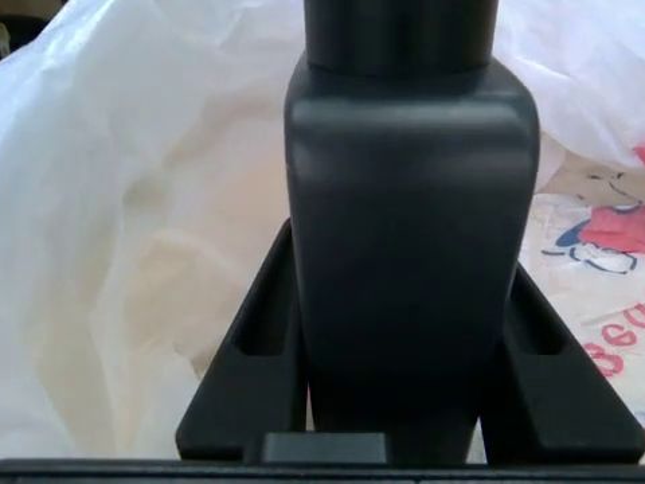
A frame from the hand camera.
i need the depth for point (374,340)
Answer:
75 millimeters
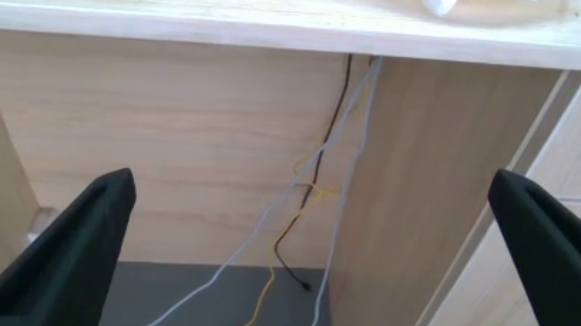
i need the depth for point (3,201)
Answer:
960 millimeters
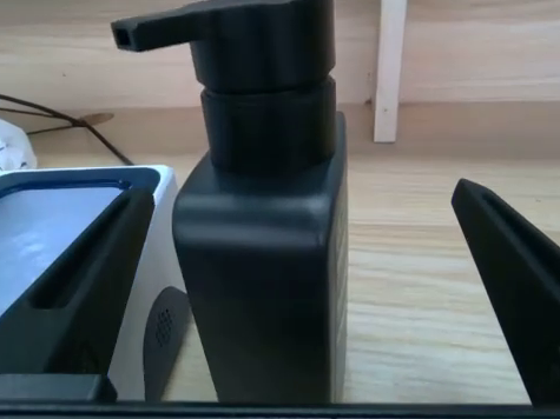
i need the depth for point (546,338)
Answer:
78 millimeters
